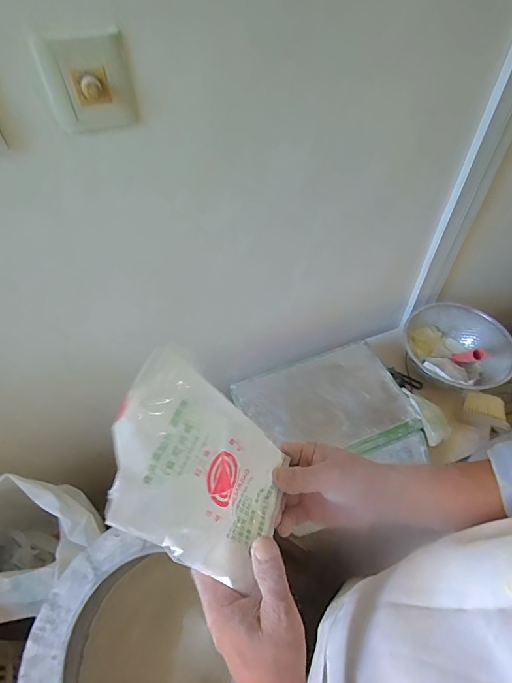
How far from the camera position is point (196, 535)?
0.28m

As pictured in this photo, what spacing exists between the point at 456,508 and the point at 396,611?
0.12m

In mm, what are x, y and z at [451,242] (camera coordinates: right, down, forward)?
(685, -347, 1347)

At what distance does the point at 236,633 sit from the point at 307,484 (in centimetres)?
12.6

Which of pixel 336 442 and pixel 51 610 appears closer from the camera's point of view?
pixel 51 610

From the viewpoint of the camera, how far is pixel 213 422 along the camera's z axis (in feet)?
1.02

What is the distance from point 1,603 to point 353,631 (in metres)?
0.63

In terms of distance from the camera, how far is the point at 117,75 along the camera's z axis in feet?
1.38

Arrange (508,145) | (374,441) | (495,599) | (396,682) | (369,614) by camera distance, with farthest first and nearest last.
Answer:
(508,145), (374,441), (369,614), (396,682), (495,599)

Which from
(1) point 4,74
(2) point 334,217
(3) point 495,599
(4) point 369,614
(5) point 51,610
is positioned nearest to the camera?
(3) point 495,599

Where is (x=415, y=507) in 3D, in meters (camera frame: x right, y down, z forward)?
(0.147, 0.153, 0.354)

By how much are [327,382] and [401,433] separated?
173 mm

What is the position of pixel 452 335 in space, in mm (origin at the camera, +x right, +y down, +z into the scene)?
(499, -16, 978)

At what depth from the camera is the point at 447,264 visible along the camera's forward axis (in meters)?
1.46

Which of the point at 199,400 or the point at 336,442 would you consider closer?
the point at 199,400

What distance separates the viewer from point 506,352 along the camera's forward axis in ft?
2.94

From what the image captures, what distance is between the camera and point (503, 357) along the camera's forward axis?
35.25 inches

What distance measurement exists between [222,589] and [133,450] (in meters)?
0.13

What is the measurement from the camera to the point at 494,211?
1343 mm

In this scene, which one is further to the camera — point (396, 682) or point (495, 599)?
point (396, 682)

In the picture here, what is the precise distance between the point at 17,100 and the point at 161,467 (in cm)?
41.8

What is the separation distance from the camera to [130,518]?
25.4cm

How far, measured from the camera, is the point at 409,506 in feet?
1.17
